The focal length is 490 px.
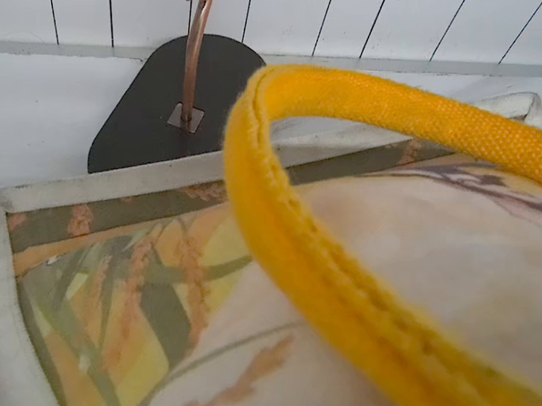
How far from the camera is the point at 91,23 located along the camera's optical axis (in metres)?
0.452

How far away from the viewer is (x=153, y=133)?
1.278 ft

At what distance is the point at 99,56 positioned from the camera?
46.2 centimetres

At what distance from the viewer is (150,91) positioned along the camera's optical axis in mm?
416

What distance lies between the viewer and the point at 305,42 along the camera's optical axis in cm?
51.7

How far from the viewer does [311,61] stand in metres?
0.529

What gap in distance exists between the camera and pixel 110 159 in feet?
1.205

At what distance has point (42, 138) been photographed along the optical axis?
1.263 ft

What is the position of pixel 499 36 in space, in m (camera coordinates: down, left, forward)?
(-0.157, -0.220, 0.555)

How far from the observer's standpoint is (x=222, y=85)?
1.425 ft
